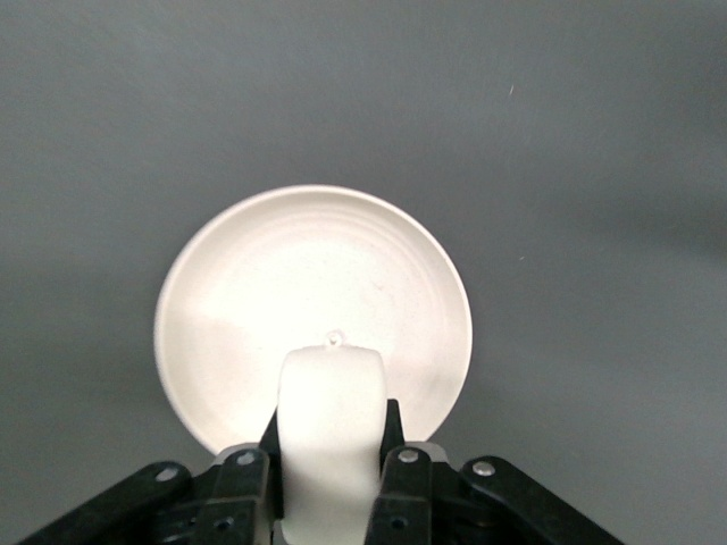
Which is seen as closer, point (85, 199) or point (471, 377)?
point (85, 199)

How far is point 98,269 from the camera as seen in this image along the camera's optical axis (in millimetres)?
284

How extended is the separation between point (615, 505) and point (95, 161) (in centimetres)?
44.8

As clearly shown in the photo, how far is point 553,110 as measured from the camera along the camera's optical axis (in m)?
0.287

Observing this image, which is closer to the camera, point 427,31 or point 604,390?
point 427,31

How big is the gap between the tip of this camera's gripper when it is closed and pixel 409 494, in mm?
72

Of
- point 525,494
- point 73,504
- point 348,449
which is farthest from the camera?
point 73,504

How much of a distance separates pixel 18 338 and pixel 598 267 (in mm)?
396

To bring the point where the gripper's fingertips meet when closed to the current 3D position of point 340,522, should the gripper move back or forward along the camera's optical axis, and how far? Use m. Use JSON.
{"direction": "back", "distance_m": 0.041}

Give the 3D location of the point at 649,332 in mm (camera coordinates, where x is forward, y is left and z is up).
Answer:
(320, -207, -40)

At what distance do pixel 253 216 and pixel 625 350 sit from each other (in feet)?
0.917

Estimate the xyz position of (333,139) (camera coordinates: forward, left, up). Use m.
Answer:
(0.281, 0.021, 0.088)

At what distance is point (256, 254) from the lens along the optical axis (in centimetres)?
27.7

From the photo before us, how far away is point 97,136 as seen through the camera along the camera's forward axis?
10.61 inches

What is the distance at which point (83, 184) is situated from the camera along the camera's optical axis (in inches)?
10.77

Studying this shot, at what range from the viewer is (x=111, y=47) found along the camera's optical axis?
0.261 metres

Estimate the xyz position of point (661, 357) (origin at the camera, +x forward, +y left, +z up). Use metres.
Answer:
(0.325, -0.219, -0.059)

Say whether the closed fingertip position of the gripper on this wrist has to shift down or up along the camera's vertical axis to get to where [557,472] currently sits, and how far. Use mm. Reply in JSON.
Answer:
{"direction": "down", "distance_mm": 87}

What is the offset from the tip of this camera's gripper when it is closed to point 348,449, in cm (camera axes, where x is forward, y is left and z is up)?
(-3.8, -0.5, 1.3)

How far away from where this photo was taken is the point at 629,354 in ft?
1.058

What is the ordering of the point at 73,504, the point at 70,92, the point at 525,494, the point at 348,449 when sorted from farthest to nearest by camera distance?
the point at 73,504
the point at 70,92
the point at 348,449
the point at 525,494

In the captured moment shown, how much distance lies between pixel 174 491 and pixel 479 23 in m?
0.295

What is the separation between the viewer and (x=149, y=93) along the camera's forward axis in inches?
10.53

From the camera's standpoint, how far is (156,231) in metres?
0.283

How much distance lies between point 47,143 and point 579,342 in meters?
0.377

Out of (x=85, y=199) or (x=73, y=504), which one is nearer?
(x=85, y=199)

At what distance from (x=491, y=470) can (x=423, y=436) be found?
0.198 m
